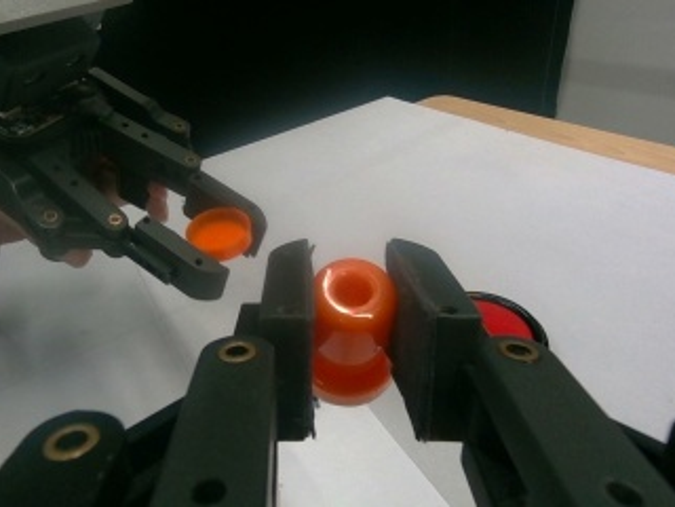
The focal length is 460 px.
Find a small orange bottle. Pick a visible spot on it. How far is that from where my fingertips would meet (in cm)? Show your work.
Where the fingertips would meet: at (345, 279), depth ~ 11.2 cm
Small orange bottle: at (355, 292), depth ~ 8.7 cm
Forward = object depth - fingertip depth = 8.7 - 11.2 = -2.5 cm
Right of the fingertips ~ 0.0 cm
Down from the fingertips ~ 0.1 cm
Straight-line distance = sqrt(forward**2 + right**2 + down**2) = sqrt((-2.5)**2 + 0.0**2 + 0.1**2) = 2.5 cm
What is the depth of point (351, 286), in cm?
8.7
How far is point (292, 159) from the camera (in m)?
0.49
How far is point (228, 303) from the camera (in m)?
0.31
